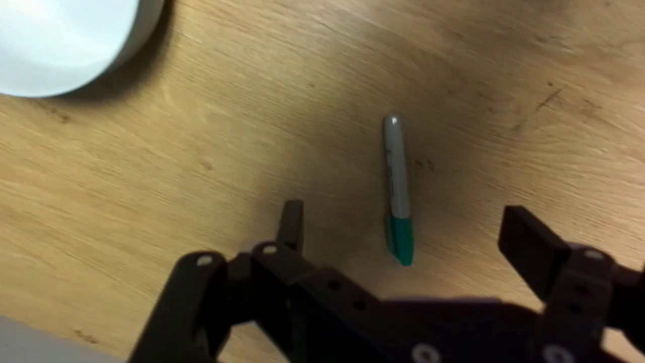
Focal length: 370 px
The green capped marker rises 0.7 in from the table.
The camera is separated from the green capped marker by 12.5 in.
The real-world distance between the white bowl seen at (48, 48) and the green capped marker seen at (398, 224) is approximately 12.0 in.
